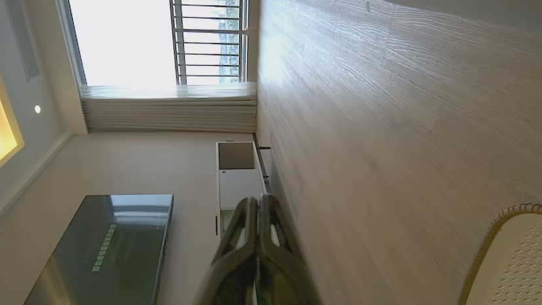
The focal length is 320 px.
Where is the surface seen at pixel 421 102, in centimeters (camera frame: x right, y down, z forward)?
(36.0, -11.9, 79.9)

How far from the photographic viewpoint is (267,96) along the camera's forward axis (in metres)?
3.058

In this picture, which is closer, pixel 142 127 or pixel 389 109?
pixel 389 109

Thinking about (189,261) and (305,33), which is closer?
(305,33)

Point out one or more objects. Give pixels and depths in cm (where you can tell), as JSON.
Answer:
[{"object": "window", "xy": [152, 29]}, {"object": "wall television", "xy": [98, 259], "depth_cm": 203.9}]

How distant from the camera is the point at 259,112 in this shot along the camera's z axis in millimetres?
3625

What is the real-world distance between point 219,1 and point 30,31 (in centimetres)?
187.6

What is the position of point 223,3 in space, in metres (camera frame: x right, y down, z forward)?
(-0.513, -1.585, 3.451)

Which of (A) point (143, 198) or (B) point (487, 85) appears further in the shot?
(A) point (143, 198)

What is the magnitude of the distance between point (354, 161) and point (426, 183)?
0.415 metres

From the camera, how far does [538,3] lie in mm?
173

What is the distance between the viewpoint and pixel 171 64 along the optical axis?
3648mm

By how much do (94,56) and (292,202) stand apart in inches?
110.66

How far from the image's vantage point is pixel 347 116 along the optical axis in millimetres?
1254

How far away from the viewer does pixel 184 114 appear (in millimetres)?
3736

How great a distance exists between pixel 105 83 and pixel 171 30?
983mm

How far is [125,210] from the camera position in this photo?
2.461 meters

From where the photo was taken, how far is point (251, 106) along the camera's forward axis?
378.4 centimetres
